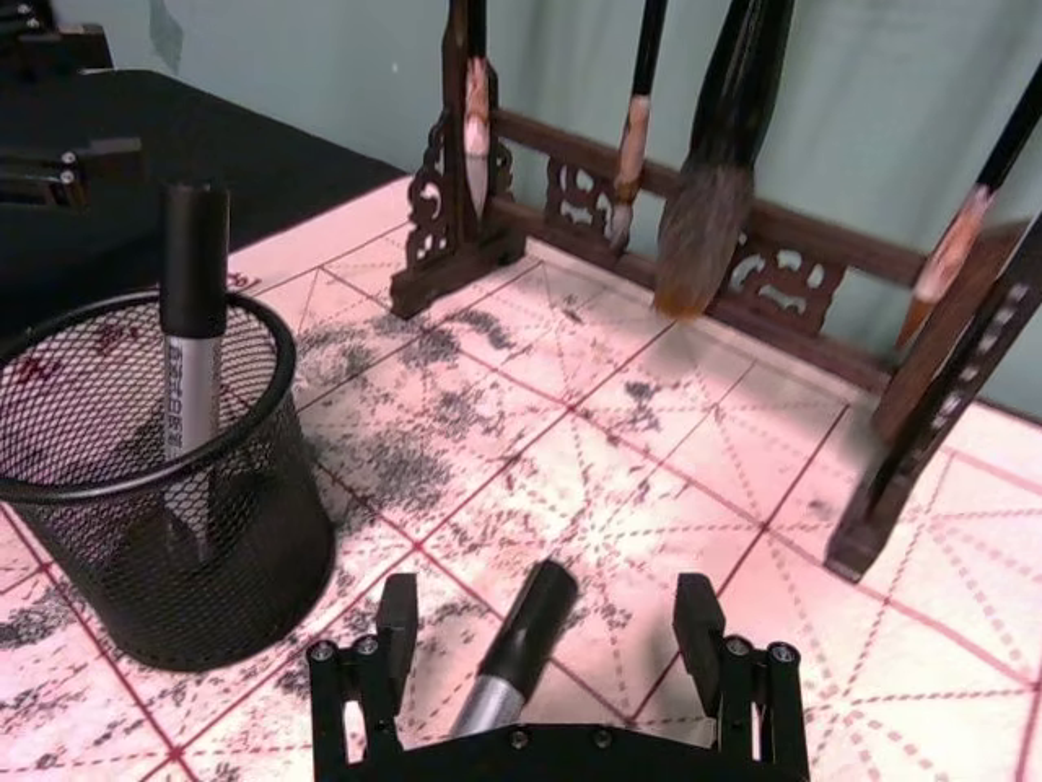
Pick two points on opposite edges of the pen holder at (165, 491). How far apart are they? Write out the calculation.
Physical size: about 12.5 cm
Edges: (120, 297), (199, 668)
Size in pixels = sqrt((199 - 120)^2 + (668 - 297)^2) = 379 px
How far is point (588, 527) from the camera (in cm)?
26.2
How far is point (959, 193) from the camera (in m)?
0.29
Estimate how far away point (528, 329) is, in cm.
35.8
